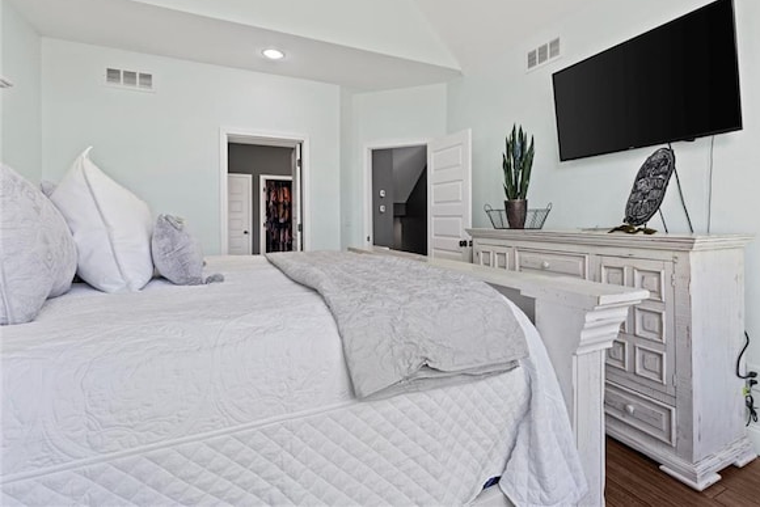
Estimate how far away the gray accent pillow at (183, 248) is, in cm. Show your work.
Endpoints: (158, 215), (208, 284)
Actual size ~ 28.6 cm
Size in pixels = sqrt((208 - 158)**2 + (284 - 215)**2) = 85 px
Focal length ~ 420 px
Distance = focal length * actual size / size in pixels = 420 * 28.6 / 85 = 141.3 cm
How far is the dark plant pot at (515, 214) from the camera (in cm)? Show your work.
Endpoints: (515, 199), (515, 229)
Actual size ~ 20.9 cm
Size in pixels = 229 - 199 = 30 px
Distance = focal length * actual size / size in pixels = 420 * 20.9 / 30 = 292.6 cm
